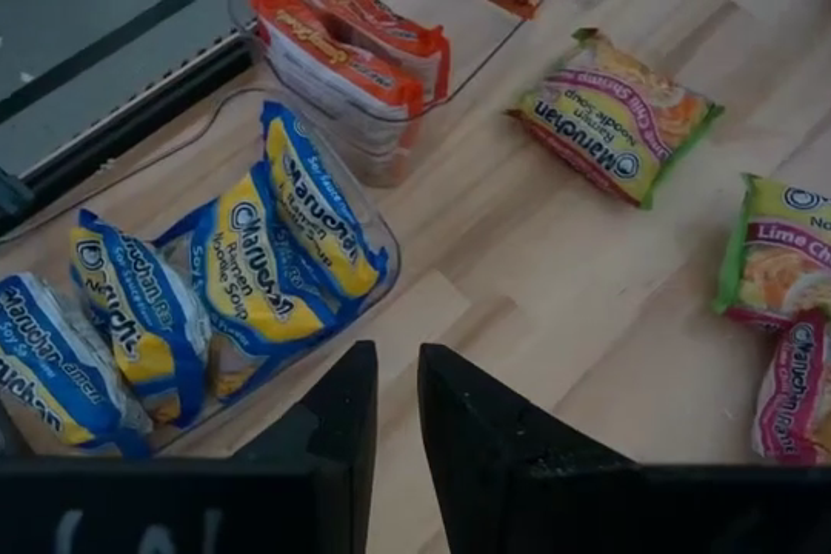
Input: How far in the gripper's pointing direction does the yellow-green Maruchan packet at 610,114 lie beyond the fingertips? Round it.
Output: about 32 centimetres
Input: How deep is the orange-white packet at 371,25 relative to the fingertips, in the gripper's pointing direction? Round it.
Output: about 27 centimetres
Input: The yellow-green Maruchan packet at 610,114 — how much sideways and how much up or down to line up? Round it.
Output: 19 centimetres right; 5 centimetres up
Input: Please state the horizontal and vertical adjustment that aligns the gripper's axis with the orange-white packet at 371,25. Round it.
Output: 0 centimetres left; 10 centimetres up
